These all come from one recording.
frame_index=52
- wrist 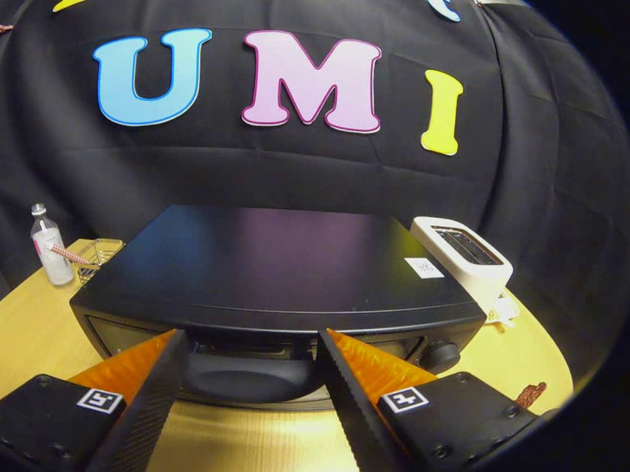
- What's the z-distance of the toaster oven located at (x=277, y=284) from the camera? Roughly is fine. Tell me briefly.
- Close to 19 centimeters.
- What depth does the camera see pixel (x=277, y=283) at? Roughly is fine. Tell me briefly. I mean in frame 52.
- About 19 centimeters.
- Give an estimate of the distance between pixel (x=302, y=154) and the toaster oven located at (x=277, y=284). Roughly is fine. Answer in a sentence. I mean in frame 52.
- It's about 53 centimeters.
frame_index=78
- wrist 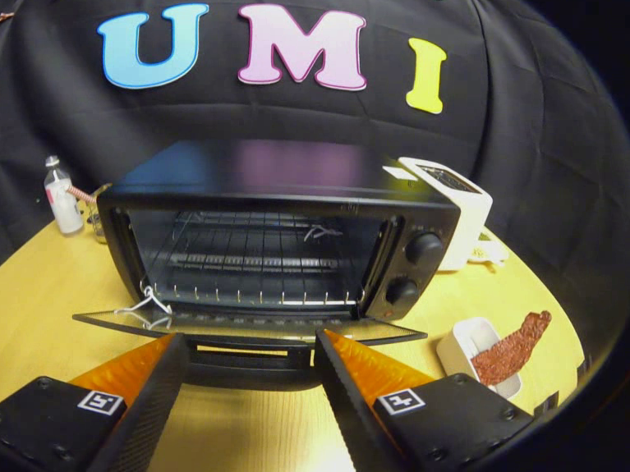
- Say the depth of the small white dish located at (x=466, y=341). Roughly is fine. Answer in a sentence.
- It's 25 centimeters away.
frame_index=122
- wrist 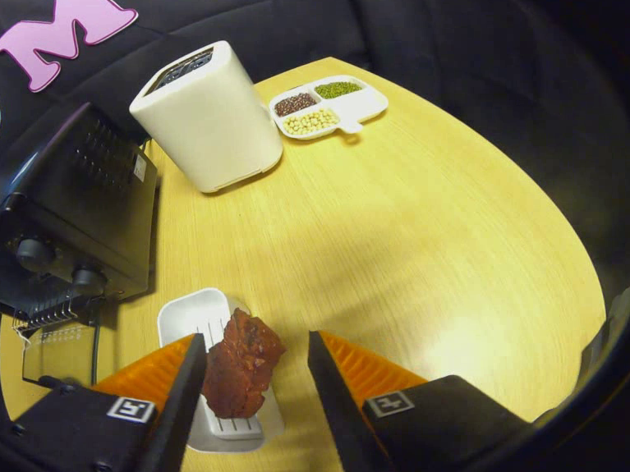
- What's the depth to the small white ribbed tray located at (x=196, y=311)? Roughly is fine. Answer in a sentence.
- It's about 20 centimeters away.
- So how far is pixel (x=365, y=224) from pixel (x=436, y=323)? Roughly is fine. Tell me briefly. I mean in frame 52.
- Roughly 18 centimeters.
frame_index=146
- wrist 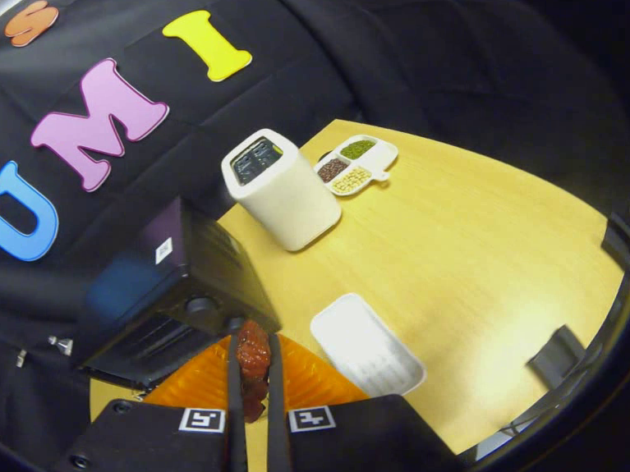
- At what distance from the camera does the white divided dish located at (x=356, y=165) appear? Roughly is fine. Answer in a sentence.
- That's 49 centimeters.
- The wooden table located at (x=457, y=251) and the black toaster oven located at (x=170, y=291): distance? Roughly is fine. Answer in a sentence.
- It comes to 33 centimeters.
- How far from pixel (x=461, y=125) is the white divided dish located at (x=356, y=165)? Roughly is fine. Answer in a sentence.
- I get 58 centimeters.
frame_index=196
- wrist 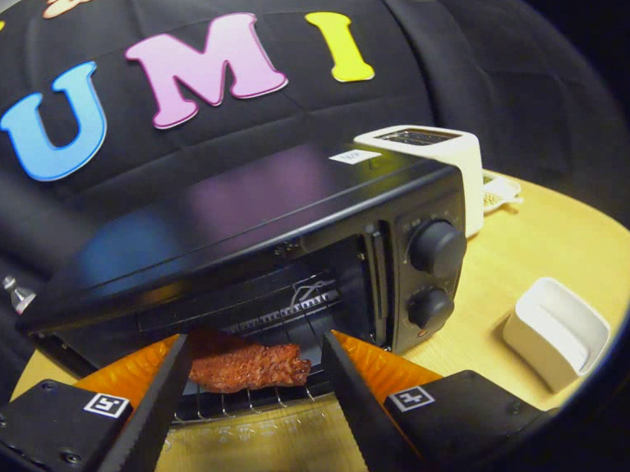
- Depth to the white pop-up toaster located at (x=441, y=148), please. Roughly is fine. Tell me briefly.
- Roughly 27 centimeters.
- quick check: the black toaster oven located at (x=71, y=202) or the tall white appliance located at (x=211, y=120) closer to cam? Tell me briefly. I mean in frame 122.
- The black toaster oven, I think.
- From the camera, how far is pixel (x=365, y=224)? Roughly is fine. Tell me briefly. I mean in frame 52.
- 33 centimeters.
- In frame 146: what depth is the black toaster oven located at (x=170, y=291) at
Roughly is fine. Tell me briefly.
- 24 centimeters, roughly.
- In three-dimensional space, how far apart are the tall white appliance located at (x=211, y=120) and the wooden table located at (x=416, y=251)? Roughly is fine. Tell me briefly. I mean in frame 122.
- Best guess: 23 centimeters.
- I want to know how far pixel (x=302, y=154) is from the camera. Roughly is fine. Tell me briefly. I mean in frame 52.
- Depth: 65 centimeters.
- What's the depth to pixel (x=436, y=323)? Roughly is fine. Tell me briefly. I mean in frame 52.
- Close to 17 centimeters.
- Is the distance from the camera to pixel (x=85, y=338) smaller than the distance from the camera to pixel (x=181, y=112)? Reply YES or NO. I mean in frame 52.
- YES.
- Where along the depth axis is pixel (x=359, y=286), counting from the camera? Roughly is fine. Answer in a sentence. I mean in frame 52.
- It's roughly 20 centimeters from the lens.
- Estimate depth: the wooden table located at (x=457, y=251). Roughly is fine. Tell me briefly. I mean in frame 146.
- About 30 centimeters from the camera.
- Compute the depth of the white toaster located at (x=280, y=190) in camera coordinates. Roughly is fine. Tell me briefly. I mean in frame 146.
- 36 centimeters from the camera.
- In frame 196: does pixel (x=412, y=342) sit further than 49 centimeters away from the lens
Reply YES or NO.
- NO.
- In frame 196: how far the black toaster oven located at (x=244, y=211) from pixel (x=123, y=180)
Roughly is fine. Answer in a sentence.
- The distance is about 56 centimeters.
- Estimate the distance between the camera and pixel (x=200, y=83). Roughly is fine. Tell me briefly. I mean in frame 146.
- 60 centimeters, roughly.
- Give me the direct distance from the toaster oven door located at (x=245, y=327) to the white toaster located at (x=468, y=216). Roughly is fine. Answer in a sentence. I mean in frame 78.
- I'd say 37 centimeters.
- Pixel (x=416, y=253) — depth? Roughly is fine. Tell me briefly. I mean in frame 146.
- Depth: 34 centimeters.
